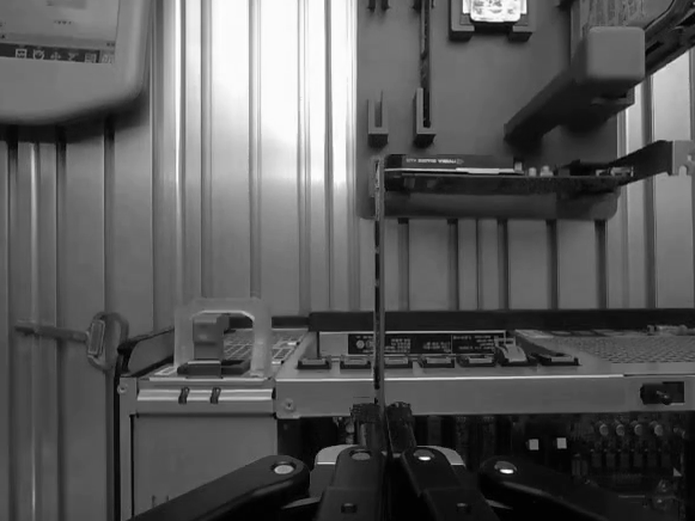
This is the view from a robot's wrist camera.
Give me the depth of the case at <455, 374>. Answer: approx. 212 mm
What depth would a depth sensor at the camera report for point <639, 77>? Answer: approx. 230 mm
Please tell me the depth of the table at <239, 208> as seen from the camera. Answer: approx. 378 mm
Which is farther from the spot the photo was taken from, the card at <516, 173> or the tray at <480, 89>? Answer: the tray
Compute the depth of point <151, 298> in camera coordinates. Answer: approx. 378 mm
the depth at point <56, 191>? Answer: approx. 384 mm
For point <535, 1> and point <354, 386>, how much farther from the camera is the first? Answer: approx. 152 mm
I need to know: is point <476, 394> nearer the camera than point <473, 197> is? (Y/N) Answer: Y
